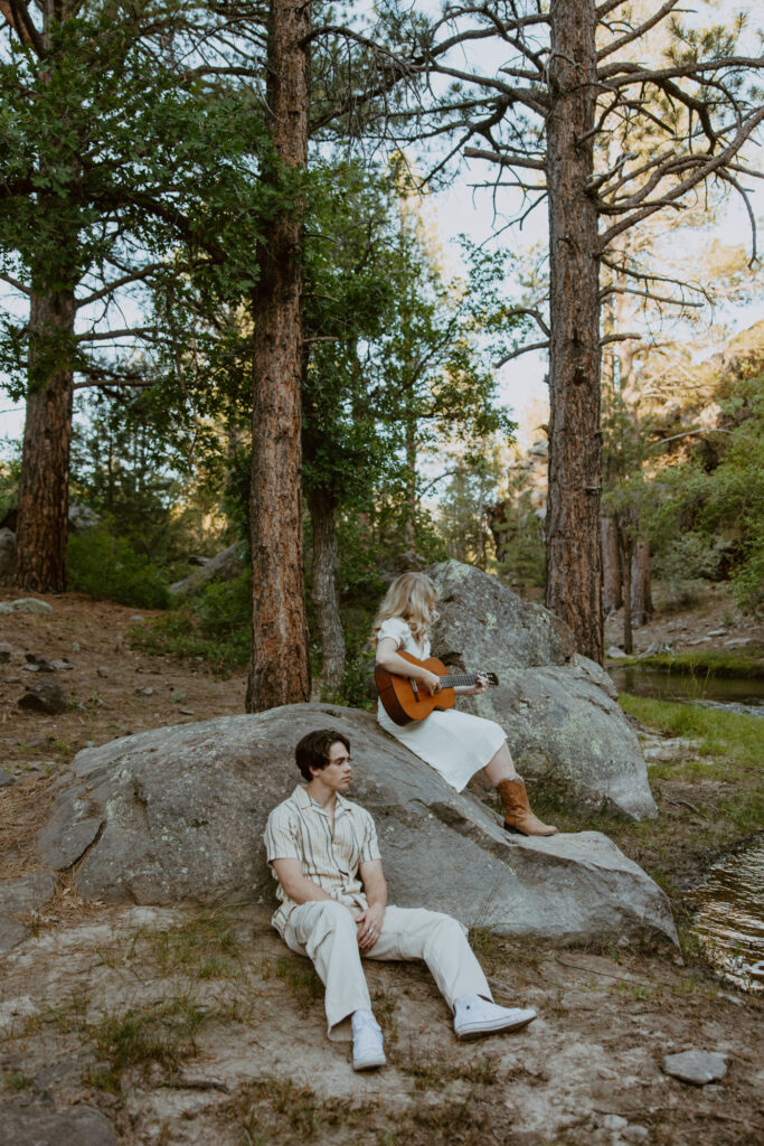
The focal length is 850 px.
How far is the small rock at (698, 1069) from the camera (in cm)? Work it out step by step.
Opposite edges: (662, 1067), (726, 1067)
Physical span ≈ 23.5 cm
Apparent span = 726 - 662 = 64 px
Distance from the camera = focal length * physical span / apparent span = 850 * 23.5 / 64 = 312.1 cm
